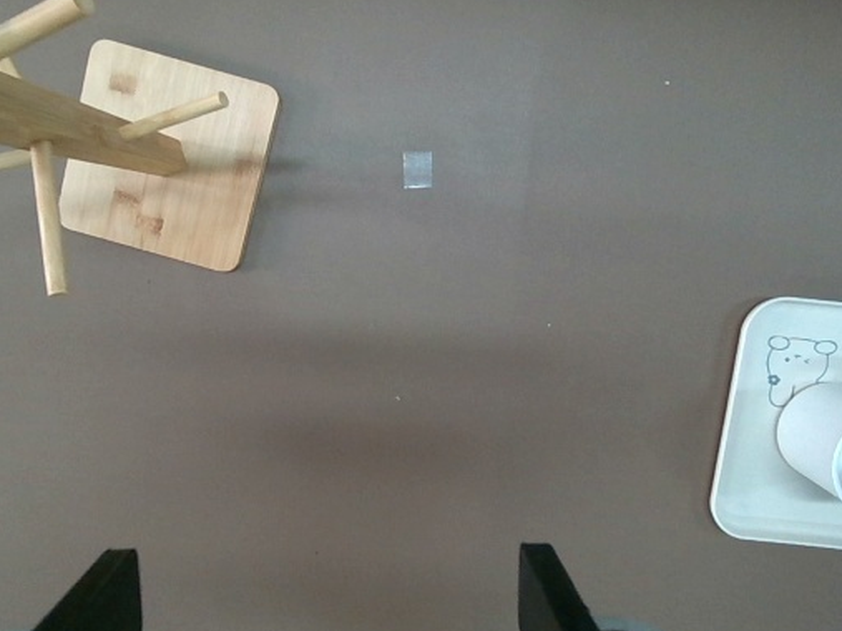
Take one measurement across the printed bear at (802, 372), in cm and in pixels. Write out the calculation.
True size ≈ 4.8 cm
Endpoints: (768, 369), (822, 375)
Size in pixels = √((822 − 768)² + (375 − 369)²) = 54 px
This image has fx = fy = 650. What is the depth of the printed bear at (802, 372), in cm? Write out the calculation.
Depth = focal length × true size / size in pixels = 650 × 4.8 / 54 = 57.8 cm
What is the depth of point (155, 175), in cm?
54.0
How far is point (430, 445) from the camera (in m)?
0.57
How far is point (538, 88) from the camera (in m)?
0.53
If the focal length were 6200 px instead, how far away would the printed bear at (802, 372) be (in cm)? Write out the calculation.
Depth = focal length × true size / size in pixels = 6200 × 4.8 / 54 = 551.1 cm
